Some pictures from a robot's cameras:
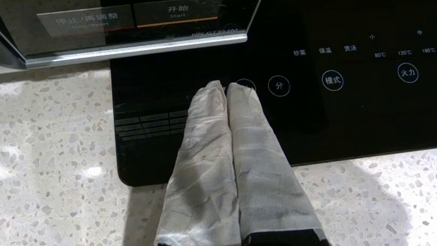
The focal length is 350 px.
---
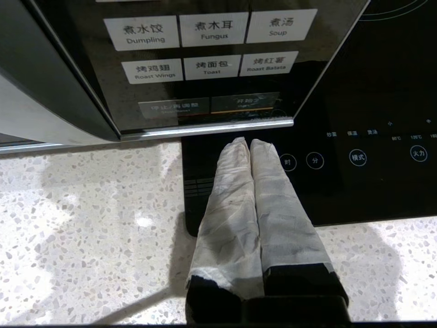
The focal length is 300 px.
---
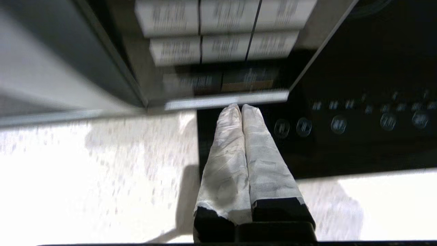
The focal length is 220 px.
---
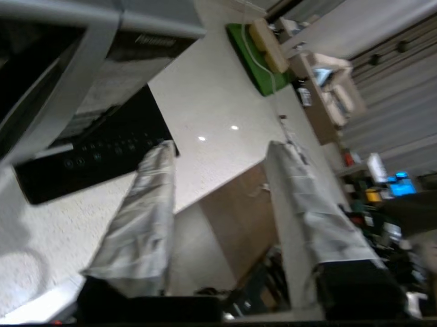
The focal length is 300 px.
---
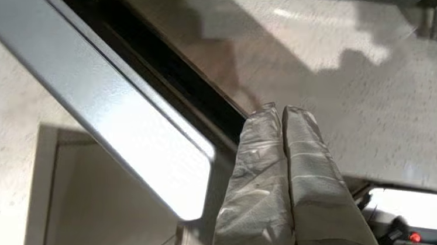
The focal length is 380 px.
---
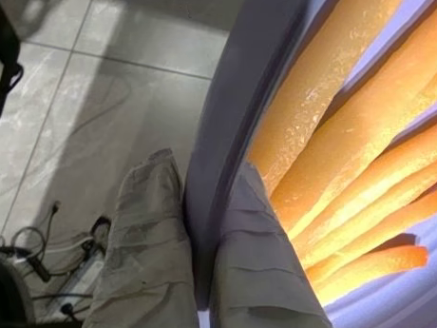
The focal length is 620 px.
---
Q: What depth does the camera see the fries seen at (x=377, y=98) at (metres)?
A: Roughly 0.151 m.
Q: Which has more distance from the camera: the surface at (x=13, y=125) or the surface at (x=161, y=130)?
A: The surface at (x=161, y=130) is further.
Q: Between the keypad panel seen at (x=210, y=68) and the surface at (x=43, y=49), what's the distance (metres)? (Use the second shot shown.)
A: roughly 0.057 m
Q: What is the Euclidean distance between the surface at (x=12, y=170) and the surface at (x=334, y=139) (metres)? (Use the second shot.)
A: Just about 0.211 m.
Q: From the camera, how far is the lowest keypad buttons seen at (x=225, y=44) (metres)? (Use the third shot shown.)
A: 0.100 m.
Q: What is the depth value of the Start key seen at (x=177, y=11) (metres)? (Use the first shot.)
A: Looks like 0.133 m.
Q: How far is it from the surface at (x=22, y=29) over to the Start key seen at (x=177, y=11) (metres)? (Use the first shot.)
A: About 0.058 m apart.
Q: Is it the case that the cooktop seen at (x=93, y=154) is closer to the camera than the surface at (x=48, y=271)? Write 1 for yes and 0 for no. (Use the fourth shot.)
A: 0
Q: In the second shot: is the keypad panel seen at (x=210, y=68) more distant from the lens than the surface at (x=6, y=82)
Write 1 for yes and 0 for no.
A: 1
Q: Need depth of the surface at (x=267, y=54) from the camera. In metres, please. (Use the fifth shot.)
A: It's 0.422 m away.
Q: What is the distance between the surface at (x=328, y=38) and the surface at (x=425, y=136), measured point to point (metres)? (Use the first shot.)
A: It's about 0.071 m.
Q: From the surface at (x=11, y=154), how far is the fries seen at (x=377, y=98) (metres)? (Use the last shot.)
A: It comes to 1.128 m.
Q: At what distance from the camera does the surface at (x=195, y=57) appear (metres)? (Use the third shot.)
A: Close to 0.107 m.
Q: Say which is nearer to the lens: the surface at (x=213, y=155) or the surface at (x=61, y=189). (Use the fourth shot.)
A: The surface at (x=61, y=189).
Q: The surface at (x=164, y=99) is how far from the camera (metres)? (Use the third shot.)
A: Its depth is about 0.144 m.
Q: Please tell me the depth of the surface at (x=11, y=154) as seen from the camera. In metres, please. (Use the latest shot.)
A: Maybe 1.190 m.
